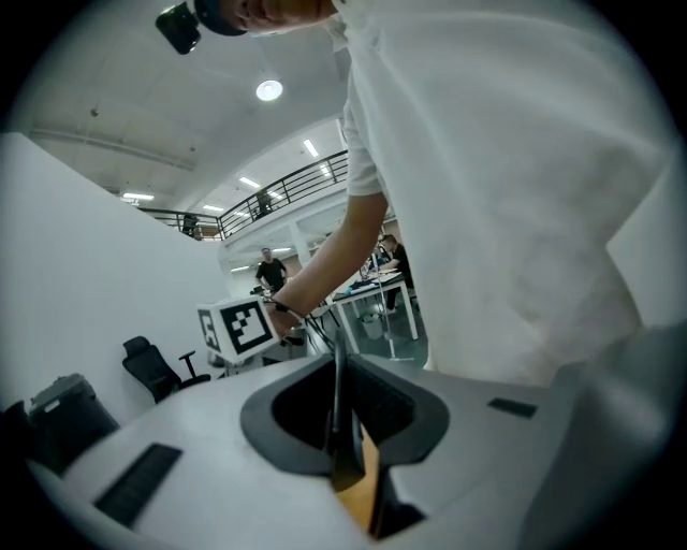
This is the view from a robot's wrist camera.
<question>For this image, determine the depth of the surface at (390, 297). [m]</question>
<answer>2.6</answer>
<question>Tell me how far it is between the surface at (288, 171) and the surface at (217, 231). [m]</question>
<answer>3.8</answer>
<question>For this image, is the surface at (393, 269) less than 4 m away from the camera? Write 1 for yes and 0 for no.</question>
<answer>1</answer>
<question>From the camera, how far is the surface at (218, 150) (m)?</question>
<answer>3.6</answer>
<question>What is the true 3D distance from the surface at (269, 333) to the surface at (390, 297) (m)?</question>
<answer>2.6</answer>
